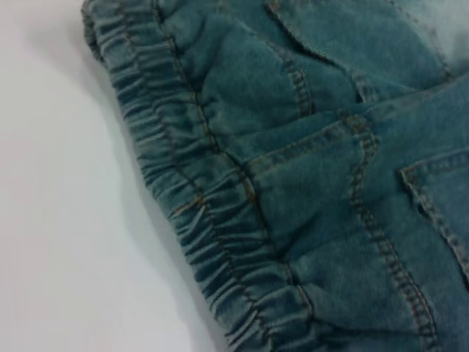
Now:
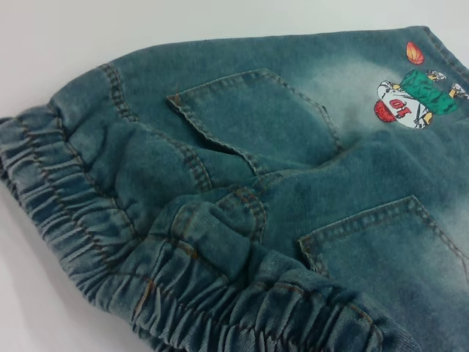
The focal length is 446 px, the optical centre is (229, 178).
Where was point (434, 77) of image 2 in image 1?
out of view
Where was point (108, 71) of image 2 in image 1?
out of view
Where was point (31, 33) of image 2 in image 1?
out of view
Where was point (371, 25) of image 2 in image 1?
out of view
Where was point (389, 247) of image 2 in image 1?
out of view
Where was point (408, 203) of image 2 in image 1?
out of view
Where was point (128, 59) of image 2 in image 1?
out of view
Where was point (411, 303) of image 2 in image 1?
out of view
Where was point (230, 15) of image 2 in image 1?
out of view
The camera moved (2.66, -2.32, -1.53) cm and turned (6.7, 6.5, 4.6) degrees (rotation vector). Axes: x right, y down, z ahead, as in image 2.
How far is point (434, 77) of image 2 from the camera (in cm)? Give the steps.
Match in image 1: out of view, so can't triangulate
Depth by eye ≈ 49.4 cm
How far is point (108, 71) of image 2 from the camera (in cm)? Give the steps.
Match in image 1: out of view, so can't triangulate
Depth by eye ≈ 28.7 cm
